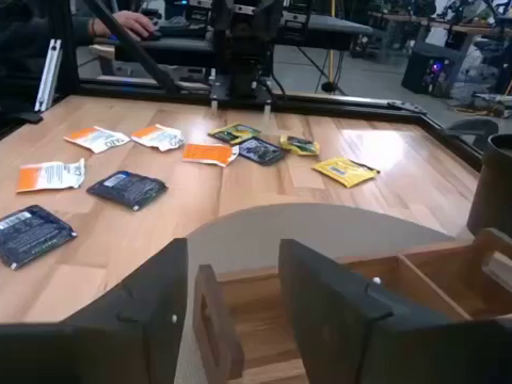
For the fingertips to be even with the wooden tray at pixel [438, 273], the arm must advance 15 cm.
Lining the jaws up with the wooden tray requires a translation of 18 cm to the right and 11 cm down.
